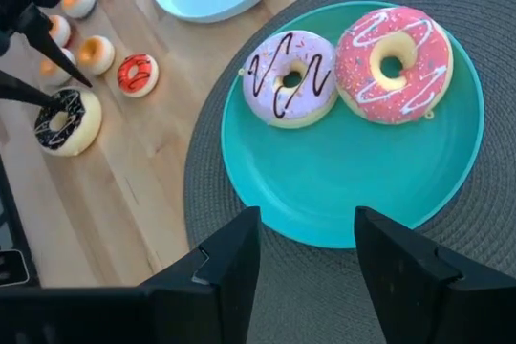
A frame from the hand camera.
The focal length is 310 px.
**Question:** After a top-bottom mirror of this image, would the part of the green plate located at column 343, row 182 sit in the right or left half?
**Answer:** Right.

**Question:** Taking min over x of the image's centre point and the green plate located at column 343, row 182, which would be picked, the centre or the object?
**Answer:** The centre.

